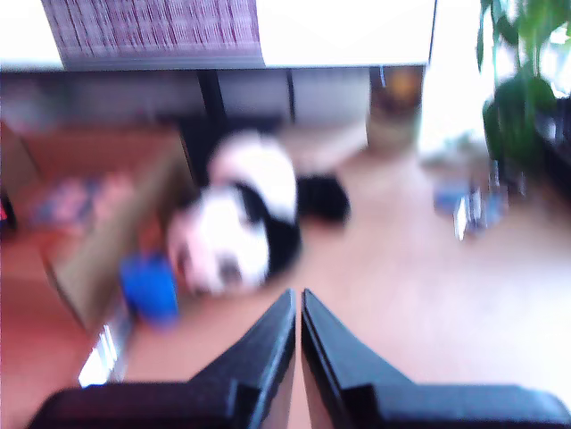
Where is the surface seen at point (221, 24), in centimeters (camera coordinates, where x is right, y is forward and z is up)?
(-7.0, 41.5, 19.3)

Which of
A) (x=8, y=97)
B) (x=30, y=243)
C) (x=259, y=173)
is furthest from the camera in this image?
(x=8, y=97)

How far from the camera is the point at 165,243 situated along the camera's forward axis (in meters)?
0.38

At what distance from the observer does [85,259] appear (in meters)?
0.30

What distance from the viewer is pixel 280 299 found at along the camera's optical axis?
121 mm

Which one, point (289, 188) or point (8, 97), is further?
point (8, 97)

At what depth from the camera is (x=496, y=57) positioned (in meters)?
0.39

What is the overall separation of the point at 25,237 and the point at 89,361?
8.21 inches

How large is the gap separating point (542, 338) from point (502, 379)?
4.7cm

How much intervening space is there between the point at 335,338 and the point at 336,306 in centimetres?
21.9

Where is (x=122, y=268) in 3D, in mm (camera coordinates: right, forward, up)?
(-141, 341, -45)

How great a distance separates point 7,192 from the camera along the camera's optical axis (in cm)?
45.6

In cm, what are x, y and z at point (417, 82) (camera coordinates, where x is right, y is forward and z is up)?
(13.9, 44.9, 14.5)

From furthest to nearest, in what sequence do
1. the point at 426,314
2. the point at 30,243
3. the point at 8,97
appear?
the point at 8,97 → the point at 30,243 → the point at 426,314

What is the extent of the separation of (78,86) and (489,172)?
60.1cm

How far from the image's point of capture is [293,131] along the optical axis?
1.870ft

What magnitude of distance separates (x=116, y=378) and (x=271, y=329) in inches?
8.65

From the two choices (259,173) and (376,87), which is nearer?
(259,173)

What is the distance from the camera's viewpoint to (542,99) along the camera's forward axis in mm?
377

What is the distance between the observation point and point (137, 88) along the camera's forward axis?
2.054 ft

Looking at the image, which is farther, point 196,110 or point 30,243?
point 196,110

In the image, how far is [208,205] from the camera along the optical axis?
31.7 centimetres

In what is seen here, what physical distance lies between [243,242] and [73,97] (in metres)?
0.51
